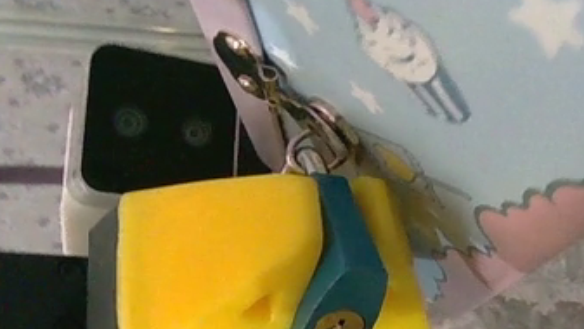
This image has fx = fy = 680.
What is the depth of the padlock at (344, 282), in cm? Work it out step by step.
Actual size: about 1.1 cm
Edges: (312, 277), (387, 289)
Size in the image = sqrt((387 - 312)^2 + (289 - 277)^2) = 76 px
Distance = focal length * actual size / size in the image = 680 * 1.1 / 76 = 9.8 cm
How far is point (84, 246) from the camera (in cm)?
18.3
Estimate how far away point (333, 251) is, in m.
0.099
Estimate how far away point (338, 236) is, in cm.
10.0
